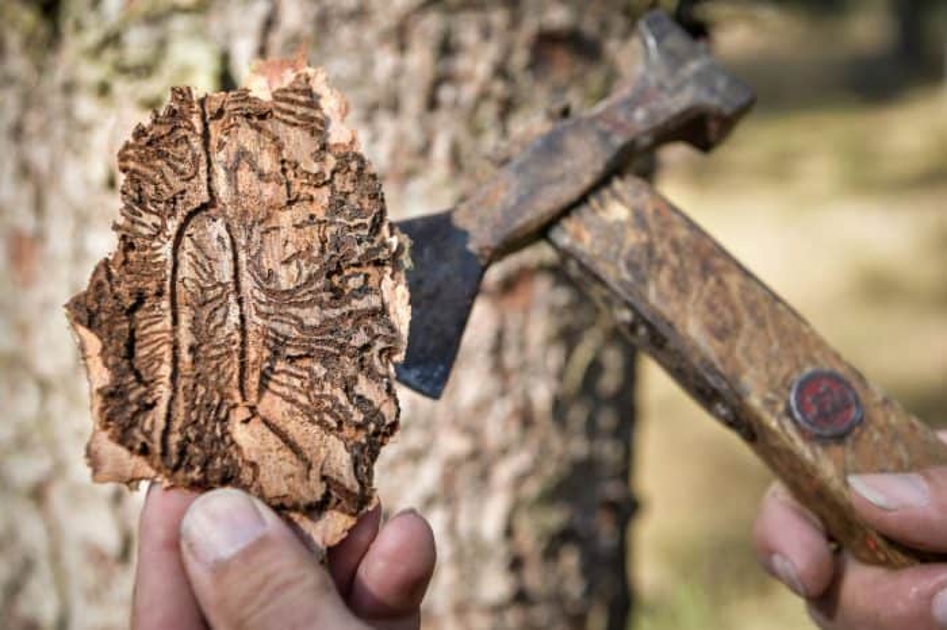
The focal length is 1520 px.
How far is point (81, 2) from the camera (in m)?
0.42
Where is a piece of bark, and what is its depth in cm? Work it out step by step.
Location: (249, 303)
Edges: (249, 490), (261, 64)
Apparent size = sqrt((261 - 249)^2 + (490 - 64)^2) = 426 px
Actual size ≈ 8.7 cm
Distance = focal length * actual size / apparent size = 1520 * 8.7 / 426 = 31.0 cm
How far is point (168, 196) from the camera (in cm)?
31.3
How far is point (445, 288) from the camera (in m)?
0.35
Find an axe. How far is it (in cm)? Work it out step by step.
Location: (555, 187)
Edges: (395, 368), (706, 54)
Apparent size = sqrt((706 - 395)^2 + (368 - 54)^2) = 442 px
Actual size ≈ 10.4 cm
Distance = focal length * actual size / apparent size = 1520 * 10.4 / 442 = 35.8 cm
